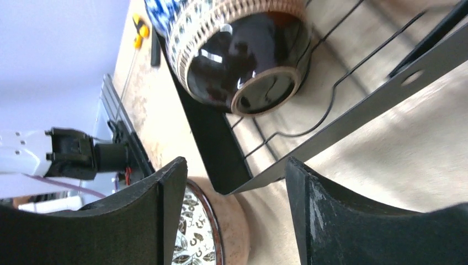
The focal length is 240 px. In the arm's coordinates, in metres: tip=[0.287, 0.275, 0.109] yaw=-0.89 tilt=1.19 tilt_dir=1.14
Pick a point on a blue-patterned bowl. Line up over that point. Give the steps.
Blue-patterned bowl: at (238, 41)
Spot straight below the gripper: (314, 159)
Error right in the picture ≈ 0.013 m (as if seen from straight overhead; perspective puts the point's pixel left of the landing spot)
Error up in the picture ≈ 0.070 m
Picture right, in the arm's axes = (cos(yaw), sin(yaw)) = (cos(-0.89), sin(-0.89)) = (0.629, -0.777)
Picture up, in the arm's axes = (-sin(yaw), cos(yaw)) = (0.777, 0.629)
Move = error right * picture right + error up * picture up = 0.013 * (0.629, -0.777) + 0.070 * (0.777, 0.629) = (0.063, 0.034) m
New position = tip + move = (0.287, 0.275) + (0.063, 0.034) = (0.350, 0.309) m
Distance to move = sqrt(0.063^2 + 0.034^2) = 0.072 m
Lined up before moving (within 0.02 m)? 0.072 >= 0.02, so no
